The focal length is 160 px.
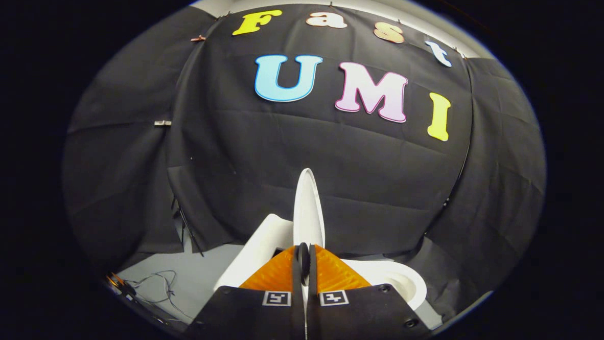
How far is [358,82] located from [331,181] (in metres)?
0.589

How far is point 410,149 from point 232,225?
1.220 meters

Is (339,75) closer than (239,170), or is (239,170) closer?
(339,75)

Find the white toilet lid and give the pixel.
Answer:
(308, 208)

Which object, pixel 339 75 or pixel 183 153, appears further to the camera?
pixel 183 153

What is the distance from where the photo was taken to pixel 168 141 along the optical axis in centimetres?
73.8

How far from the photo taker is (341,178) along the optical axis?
800 millimetres

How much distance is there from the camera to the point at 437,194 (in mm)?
749

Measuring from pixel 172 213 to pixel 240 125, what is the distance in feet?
3.160

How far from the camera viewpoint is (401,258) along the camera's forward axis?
100.1 centimetres

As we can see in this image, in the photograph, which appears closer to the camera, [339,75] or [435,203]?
[339,75]

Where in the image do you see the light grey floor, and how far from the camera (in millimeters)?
[200,274], 877 millimeters

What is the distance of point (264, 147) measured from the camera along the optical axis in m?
0.802

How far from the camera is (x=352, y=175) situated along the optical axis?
0.789 meters

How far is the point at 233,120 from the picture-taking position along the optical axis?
778 millimetres

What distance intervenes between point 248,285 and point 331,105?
30.94 inches

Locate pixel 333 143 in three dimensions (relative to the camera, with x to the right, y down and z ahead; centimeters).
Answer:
(14.7, -14.1, 75.8)

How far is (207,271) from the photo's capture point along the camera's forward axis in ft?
3.049

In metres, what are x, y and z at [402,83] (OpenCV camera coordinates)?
(0.516, -0.529, 0.616)
